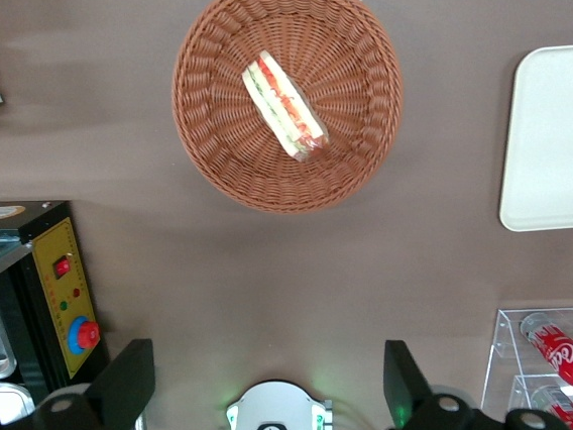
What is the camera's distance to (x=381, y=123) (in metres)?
0.510

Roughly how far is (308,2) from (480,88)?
0.262m

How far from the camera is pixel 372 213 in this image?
603 millimetres

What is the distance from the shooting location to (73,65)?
0.547 meters

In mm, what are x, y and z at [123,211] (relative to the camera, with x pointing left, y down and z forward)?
(254, -5, 620)

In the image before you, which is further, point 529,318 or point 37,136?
point 529,318

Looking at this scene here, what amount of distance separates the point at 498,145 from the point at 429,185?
0.112 metres

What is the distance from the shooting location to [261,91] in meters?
0.484

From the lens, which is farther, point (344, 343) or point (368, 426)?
point (368, 426)

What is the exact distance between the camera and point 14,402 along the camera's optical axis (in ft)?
1.919

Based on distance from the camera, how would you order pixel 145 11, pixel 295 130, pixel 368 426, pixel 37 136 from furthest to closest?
pixel 368 426 → pixel 37 136 → pixel 145 11 → pixel 295 130

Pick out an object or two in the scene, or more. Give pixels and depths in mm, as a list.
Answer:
- basket (208, 124): 548 mm
- tray (570, 134): 547 mm
- sandwich (283, 105): 463 mm

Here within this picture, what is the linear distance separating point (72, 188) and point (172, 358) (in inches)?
13.58

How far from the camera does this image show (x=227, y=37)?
1.673ft

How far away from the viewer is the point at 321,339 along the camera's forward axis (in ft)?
2.267

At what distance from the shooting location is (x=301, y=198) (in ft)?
1.816

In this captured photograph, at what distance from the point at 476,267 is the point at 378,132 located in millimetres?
295

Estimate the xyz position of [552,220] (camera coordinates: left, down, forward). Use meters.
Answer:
(-0.416, 0.009, 0.592)
